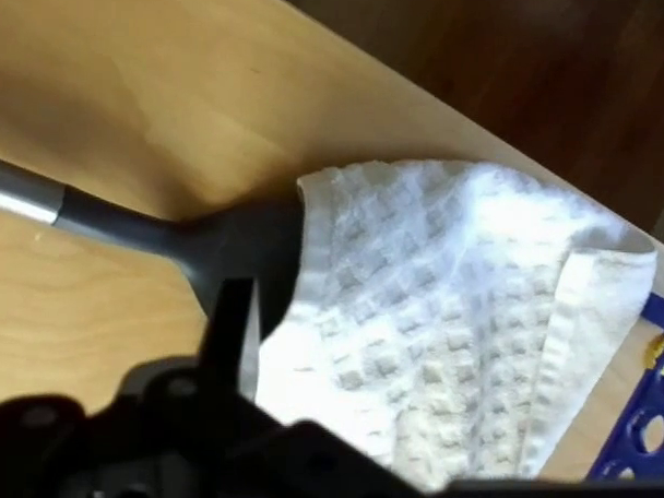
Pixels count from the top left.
far object point (256, 140) vs point (542, 239): point (542, 239)
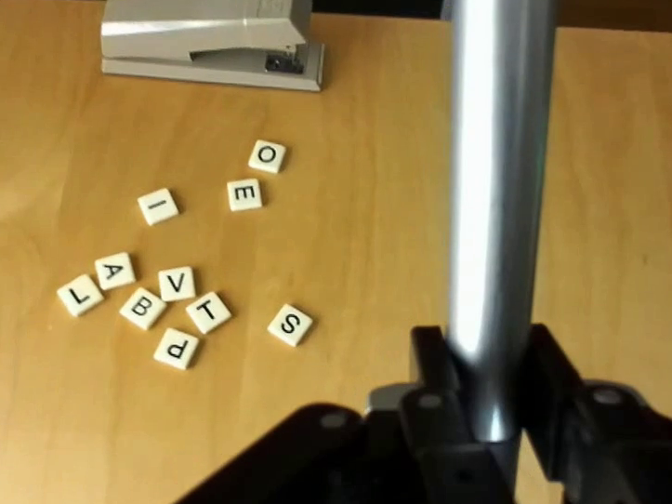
far object point (249, 86) vs point (468, 249): point (249, 86)
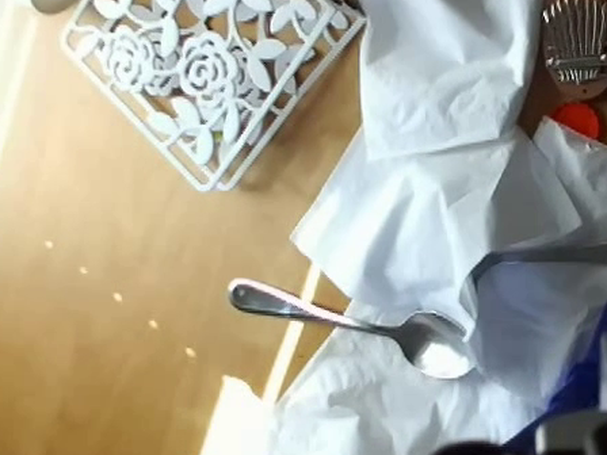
far object point (329, 159) vs point (94, 224): point (94, 224)
